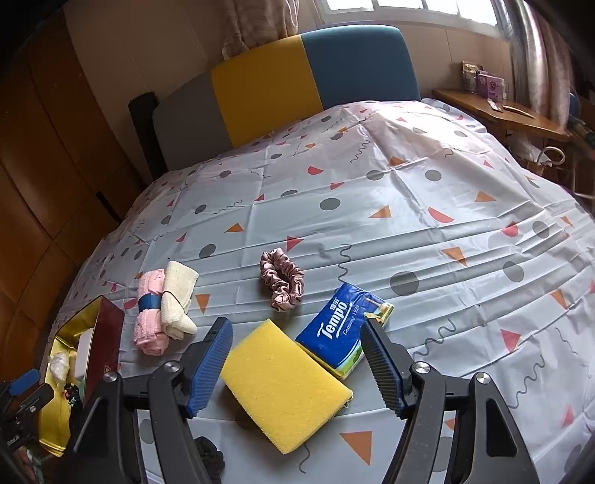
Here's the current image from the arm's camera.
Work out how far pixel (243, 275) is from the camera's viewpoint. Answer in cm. 28.1
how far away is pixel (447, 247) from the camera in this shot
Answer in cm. 21.9
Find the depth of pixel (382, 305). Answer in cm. 18.1
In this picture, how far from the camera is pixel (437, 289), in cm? 19.3
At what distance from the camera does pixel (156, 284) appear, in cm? 27.0
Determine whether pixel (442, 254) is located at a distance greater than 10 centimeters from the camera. Yes
